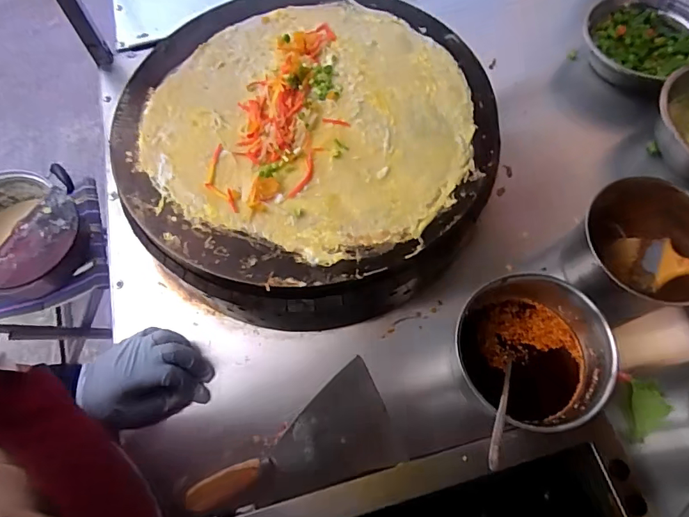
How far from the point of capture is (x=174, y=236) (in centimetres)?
47.9

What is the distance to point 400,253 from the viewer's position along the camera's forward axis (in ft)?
1.511

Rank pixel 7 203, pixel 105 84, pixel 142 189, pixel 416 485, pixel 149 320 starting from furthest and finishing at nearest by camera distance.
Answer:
pixel 7 203 > pixel 105 84 > pixel 149 320 > pixel 142 189 > pixel 416 485

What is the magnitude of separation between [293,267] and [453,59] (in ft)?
1.101

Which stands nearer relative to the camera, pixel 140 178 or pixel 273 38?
pixel 140 178

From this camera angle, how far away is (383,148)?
0.516m

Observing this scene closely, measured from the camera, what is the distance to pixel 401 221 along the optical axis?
0.474 meters

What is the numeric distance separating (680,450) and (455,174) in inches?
16.32

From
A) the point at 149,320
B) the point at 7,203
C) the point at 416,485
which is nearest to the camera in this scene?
the point at 416,485

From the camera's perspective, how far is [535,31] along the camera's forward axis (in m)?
0.939

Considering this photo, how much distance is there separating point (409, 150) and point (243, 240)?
0.205 metres

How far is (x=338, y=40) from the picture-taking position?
0.594 metres

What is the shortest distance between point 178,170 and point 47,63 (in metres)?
2.114

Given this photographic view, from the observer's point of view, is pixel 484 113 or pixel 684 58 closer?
pixel 484 113

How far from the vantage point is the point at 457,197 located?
48.3 cm

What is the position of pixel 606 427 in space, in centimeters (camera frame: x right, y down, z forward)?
(25.4, 16.4, 45.0)

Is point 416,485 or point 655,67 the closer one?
point 416,485

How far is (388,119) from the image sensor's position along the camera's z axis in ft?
1.735

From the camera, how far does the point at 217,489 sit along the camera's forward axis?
0.463 meters

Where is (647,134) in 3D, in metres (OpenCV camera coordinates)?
(0.444, -0.182, 0.673)

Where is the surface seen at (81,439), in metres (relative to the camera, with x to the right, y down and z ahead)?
(-0.164, 0.112, 0.293)

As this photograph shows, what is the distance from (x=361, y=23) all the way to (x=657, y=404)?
1.840 ft

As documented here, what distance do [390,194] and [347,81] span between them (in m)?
0.176
